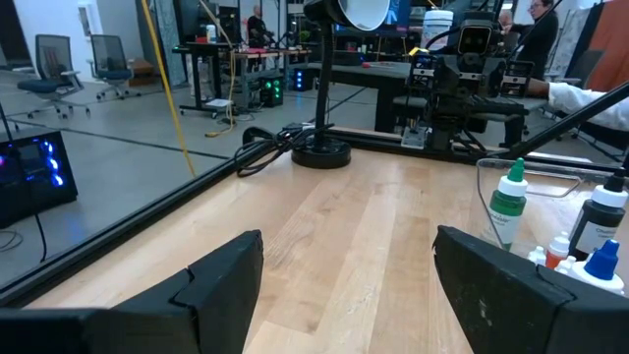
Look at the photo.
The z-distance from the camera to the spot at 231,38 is 3984 millimeters.
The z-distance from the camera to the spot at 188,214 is 454 millimeters.
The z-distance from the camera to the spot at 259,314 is 300 millimeters.
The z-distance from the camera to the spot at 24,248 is 1652 millimeters.
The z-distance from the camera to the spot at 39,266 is 313 millimeters.
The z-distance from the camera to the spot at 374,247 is 405 millimeters.
